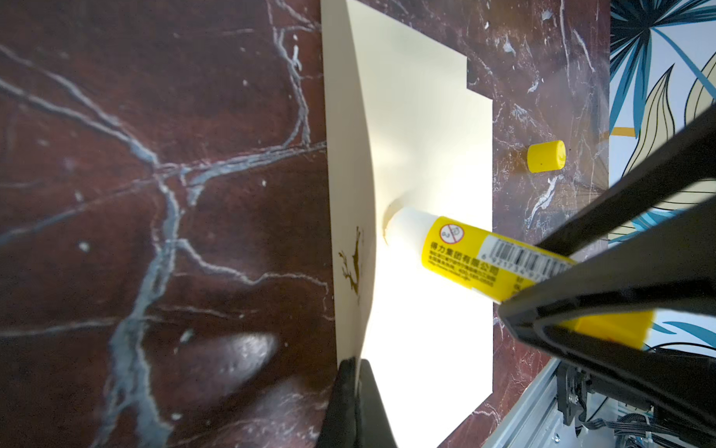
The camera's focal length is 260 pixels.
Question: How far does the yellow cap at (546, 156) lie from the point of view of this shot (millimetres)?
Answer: Roughly 246mm.

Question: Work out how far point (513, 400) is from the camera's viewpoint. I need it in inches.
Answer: About 9.8in from the camera.

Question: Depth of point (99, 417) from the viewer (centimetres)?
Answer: Roughly 7.0cm.

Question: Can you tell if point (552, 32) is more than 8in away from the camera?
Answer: yes

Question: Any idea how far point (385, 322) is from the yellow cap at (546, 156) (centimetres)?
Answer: ~22.3cm

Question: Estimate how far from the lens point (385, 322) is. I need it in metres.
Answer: 0.136m from the camera.

